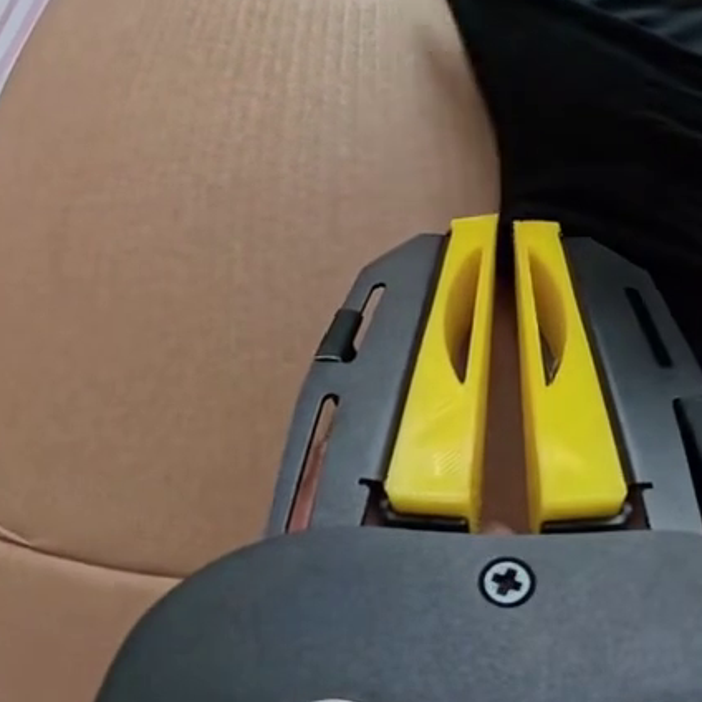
[request] Camera distance of the spot at (252, 487) in metres?
[reply] 0.236 meters.
[request] From this vantage point, how far off is the spot at (615, 9) in metres?
[reply] 0.251 meters.
[request] Work out how far the spot at (628, 43) is from the spot at (252, 487). Give it in metres.
[reply] 0.377 meters.
[request] Report the depth value at the spot at (558, 184). Give it in metres.
[reply] 0.232 meters.
[request] Find the distance between the spot at (153, 224) and the camera. Give it in metres.
[reply] 0.272 meters.
[request] What depth does the camera see the spot at (179, 303) at in metres?
[reply] 0.261 meters.
[request] Range to the spot at (590, 159) in metres?
[reply] 0.232 meters.
[request] What is the depth value of the spot at (628, 43) in metres?
[reply] 0.244 meters.
